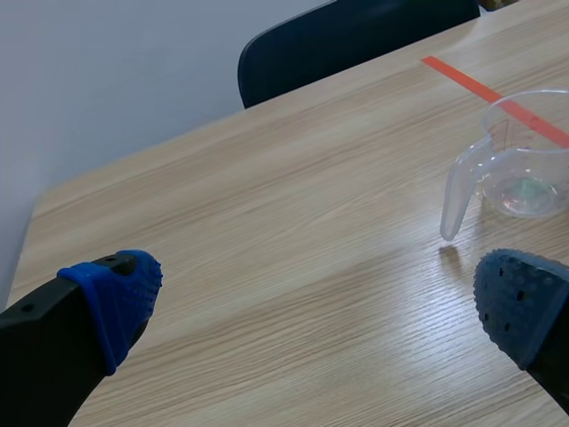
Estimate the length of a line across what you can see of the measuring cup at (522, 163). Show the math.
Physical span ≈ 11.3 cm
Endpoints: (506, 97), (535, 216)
Span in pixels = sqrt((535 - 506)^2 + (216 - 97)^2) = 122 px
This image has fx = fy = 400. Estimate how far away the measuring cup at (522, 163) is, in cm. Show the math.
Distance = focal length * physical span / span in pixels = 400 * 11.3 / 122 = 37.0 cm
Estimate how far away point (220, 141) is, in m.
0.613
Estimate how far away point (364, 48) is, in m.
0.686
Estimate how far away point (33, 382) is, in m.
0.071
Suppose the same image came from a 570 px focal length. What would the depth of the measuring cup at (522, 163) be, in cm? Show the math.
Distance = focal length * physical span / span in pixels = 570 * 11.3 / 122 = 52.8 cm
